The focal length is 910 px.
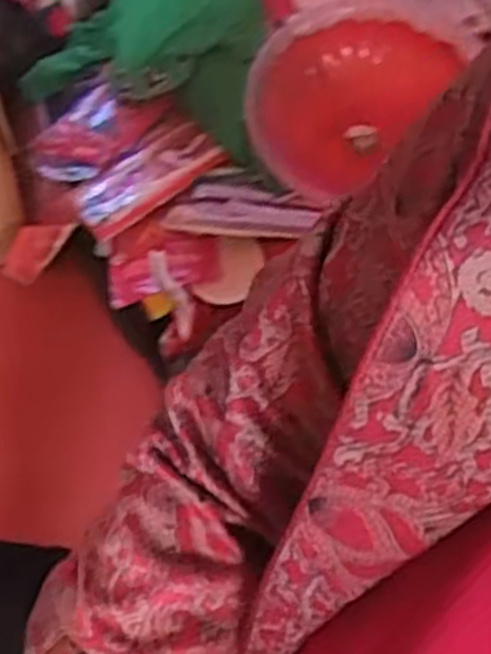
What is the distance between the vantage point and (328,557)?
0.249 meters

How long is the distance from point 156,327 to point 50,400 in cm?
16.1

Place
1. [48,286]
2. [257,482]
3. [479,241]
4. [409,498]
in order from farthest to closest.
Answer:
[48,286] > [257,482] > [409,498] > [479,241]

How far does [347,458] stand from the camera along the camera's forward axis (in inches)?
9.03

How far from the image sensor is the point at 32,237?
1.024 m

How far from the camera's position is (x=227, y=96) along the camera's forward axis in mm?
1008

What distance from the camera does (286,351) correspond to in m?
0.296

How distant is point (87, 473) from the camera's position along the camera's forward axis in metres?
1.029

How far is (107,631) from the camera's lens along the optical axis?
0.332 metres

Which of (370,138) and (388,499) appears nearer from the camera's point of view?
(388,499)

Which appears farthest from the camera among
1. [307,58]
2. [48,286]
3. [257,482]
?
[48,286]

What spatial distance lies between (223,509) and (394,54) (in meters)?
0.740

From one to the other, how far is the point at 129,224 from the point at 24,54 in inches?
17.67

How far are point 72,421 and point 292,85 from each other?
17.38 inches

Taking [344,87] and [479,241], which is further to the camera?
[344,87]

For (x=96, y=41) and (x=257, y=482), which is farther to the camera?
(x=96, y=41)

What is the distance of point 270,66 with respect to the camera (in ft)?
3.067

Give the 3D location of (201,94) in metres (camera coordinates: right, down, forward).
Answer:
(-0.051, -0.258, 1.033)

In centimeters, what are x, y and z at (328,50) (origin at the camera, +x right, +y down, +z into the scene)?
(8.1, -27.7, 94.9)

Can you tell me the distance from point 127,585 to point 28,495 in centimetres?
70.7

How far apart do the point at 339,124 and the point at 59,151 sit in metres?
0.325

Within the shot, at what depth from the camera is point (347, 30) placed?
0.962 metres

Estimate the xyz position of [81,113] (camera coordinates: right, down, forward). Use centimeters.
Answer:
(-19.7, -25.5, 109.6)
